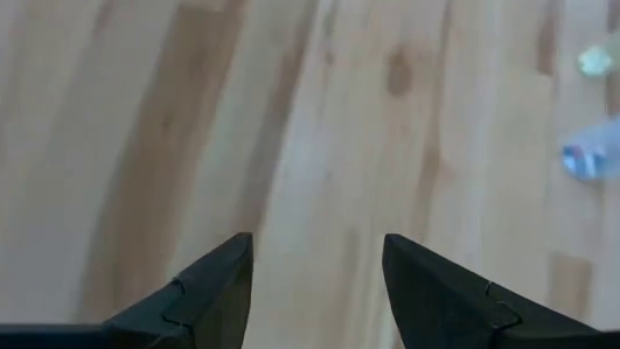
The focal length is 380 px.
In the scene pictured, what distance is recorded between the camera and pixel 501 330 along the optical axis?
0.06 metres

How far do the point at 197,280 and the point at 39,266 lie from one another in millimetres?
172

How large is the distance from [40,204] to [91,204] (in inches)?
1.05

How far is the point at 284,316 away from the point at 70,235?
125mm

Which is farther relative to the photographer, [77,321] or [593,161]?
[593,161]

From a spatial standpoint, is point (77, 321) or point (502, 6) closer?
point (77, 321)

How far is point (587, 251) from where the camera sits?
25.5 cm

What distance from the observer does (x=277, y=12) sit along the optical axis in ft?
0.83

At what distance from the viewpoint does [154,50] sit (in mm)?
231

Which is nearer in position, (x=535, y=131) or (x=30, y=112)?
(x=30, y=112)

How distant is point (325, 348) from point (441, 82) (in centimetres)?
18.9

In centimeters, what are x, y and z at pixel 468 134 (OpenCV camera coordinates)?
(10.6, -2.6, 25.9)

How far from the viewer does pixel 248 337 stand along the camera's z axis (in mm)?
203

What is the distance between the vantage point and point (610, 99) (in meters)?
0.29

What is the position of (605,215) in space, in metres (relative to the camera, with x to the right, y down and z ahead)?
(0.201, 0.028, 0.264)

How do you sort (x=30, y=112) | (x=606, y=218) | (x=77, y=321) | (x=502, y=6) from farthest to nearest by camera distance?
1. (x=502, y=6)
2. (x=606, y=218)
3. (x=30, y=112)
4. (x=77, y=321)

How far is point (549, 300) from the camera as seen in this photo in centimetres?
24.2

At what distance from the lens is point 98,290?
0.19 meters

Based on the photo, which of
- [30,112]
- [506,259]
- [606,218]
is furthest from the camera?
[606,218]

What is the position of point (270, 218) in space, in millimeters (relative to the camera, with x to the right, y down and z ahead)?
(-24, 26, 220)

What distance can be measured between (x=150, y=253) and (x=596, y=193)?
0.29 meters

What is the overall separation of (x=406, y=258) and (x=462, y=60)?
8.85 inches

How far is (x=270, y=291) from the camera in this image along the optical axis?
0.21m
